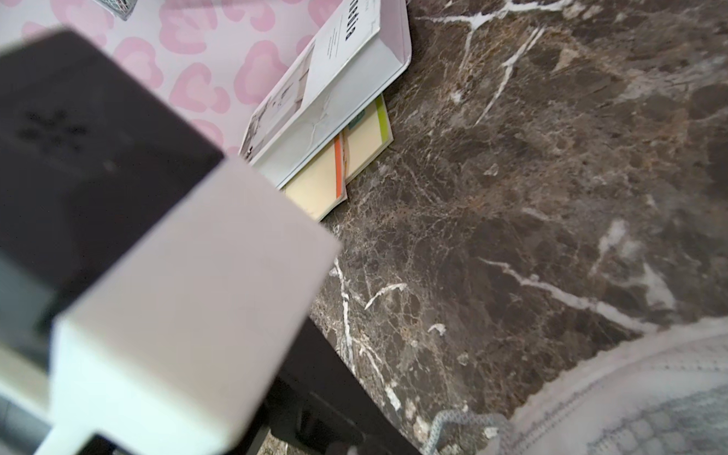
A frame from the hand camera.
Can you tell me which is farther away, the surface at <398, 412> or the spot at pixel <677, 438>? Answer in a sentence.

Of the surface at <398, 412> and the spot at pixel <677, 438>, the camera is farther from the surface at <398, 412>.

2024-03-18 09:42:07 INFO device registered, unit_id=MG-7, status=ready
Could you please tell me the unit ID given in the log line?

MG-7

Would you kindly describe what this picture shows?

A blurry black and white object fills the left foreground above a dark brown marble-patterned surface, with a thick white book, cream-coloured paper items, a pink patterned area and a pale mesh item around it.

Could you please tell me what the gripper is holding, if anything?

I can't tell from this view.

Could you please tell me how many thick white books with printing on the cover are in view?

There is one thick white book in view.

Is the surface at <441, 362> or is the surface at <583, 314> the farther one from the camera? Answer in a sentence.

Comparing the surface at <583, 314> and the surface at <441, 362>, the more distant object is the surface at <441, 362>.

